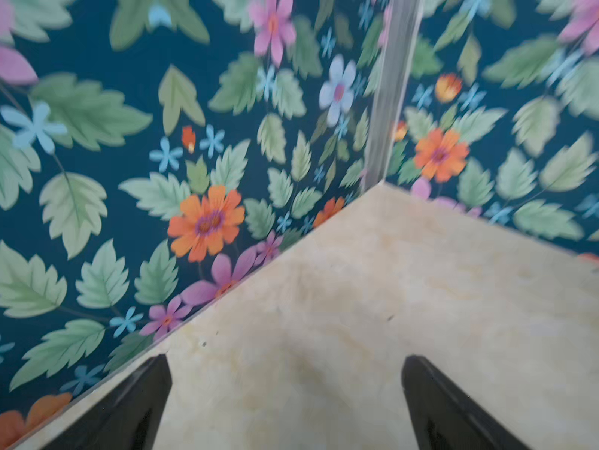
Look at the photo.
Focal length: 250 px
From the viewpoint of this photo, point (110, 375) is 29.6cm away.
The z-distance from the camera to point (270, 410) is 22.8cm.
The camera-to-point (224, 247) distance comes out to 36.6cm.
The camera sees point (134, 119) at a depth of 22.3cm.
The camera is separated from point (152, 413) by 8.2cm.
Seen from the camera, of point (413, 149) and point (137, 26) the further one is point (413, 149).
